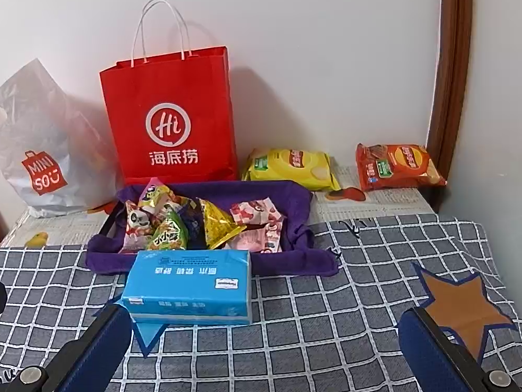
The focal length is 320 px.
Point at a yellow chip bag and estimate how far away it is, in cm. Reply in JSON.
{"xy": [306, 168], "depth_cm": 63.5}
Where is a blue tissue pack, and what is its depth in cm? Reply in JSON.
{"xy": [170, 286], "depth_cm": 36.5}
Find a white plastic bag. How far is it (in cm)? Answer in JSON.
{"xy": [51, 156], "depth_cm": 50.2}
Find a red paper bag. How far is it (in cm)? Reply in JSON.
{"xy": [170, 111], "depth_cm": 52.6}
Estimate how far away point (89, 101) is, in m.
0.607
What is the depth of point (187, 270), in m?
0.383
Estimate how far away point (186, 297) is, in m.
0.355
